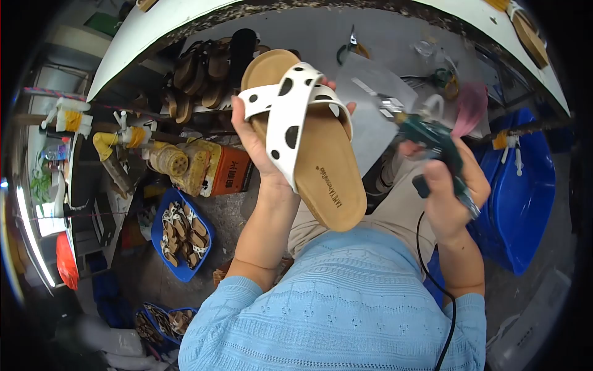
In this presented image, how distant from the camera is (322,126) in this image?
0.208 meters

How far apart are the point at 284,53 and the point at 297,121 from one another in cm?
11.3

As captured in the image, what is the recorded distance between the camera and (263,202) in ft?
0.830

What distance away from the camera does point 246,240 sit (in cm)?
31.3

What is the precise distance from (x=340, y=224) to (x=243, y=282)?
0.176 metres

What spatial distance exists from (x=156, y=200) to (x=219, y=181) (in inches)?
33.84

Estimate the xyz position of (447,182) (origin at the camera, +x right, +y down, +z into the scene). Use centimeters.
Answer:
(11.8, -0.7, 11.3)

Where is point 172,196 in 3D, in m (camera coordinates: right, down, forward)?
(-0.845, 0.042, 1.119)

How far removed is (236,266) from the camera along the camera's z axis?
32.5 centimetres

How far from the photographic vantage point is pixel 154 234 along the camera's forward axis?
1174mm

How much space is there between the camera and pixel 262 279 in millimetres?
302

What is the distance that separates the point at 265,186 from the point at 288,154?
7.2 cm

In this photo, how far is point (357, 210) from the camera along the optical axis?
0.229 m

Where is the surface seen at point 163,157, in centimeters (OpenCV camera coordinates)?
(-51.4, -13.1, 60.7)

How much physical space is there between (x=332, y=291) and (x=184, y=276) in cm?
139.6

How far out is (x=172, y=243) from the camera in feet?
3.596

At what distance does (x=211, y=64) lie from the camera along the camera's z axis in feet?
1.510
